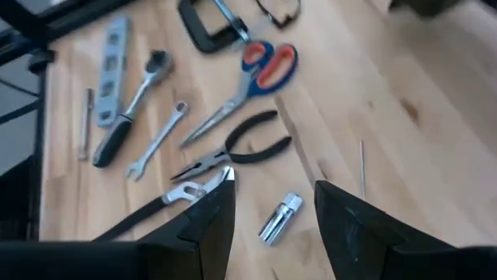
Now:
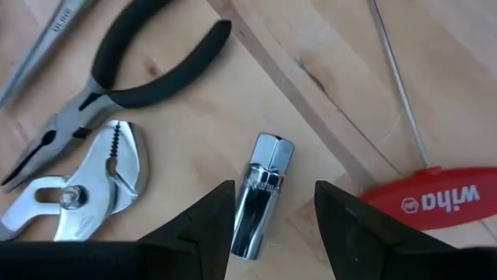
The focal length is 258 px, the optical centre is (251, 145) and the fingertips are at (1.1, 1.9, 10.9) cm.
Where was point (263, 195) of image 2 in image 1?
[283, 217]
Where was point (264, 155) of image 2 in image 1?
[289, 201]
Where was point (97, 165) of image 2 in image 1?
[215, 184]
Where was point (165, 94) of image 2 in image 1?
[252, 160]
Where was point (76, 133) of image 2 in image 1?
[210, 167]
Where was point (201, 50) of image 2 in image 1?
[275, 147]
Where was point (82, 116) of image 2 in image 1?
[215, 160]
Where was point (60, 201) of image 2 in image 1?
[195, 194]
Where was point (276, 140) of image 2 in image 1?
[295, 196]
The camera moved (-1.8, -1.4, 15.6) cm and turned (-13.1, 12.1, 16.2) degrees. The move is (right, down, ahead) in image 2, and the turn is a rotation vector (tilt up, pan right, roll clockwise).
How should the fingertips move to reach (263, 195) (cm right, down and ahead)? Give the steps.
Match in image 1: (283, 217)
Lens distortion: small
With the camera's turn undone = (283, 217) rotated by (13.1, -12.1, -16.2) degrees = (239, 153)
Shift in y = 153 - 195 = -42 px
Pixels from centre = 153 - 145 = 8 px
Depth = (focal length * move down - pixels from centre * move ahead) / shift = (258 * (-1.4) - 8 * 15.6) / (-42) = (-361.2 - 124.8) / (-42) = -486 / (-42) = 11.6 cm
Right of the camera = (x - centre x) * depth / focal length = (263 - 251) * 11.6 / 258 = 0.5 cm
Down from the camera = (y - centre y) * depth / focal length = (195 - 145) * 11.6 / 258 = 2.2 cm
Offset = (right, down, depth) - fingertips = (0.5, 2.2, 11.6) - (1.1, 1.9, 10.9) = (-0.6, 0.3, 0.7) cm
If I closed now, would that point be between the fingertips? yes
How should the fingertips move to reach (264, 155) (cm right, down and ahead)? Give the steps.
Match in image 1: (289, 201)
Lens distortion: small
With the camera's turn undone = (289, 201) rotated by (13.1, -12.1, -16.2) degrees = (240, 137)
Shift in x = 240 - 264 = -24 px
Pixels from centre = 240 - 251 = -11 px
Depth = (focal length * move right - pixels from centre * move ahead) / shift = (258 * (-1.8) - (-11) * 15.6) / (-24) = (-464.4 - (-171.6)) / (-24) = -292.8 / (-24) = 12.2 cm
Right of the camera = (x - centre x) * depth / focal length = (264 - 251) * 12.2 / 258 = 0.6 cm
Down from the camera = (y - centre y) * depth / focal length = (155 - 145) * 12.2 / 258 = 0.5 cm
Offset = (right, down, depth) - fingertips = (0.6, 0.5, 12.2) - (1.1, 1.9, 10.9) = (-0.5, -1.4, 1.3) cm
If I closed now, would that point be between the fingertips? no
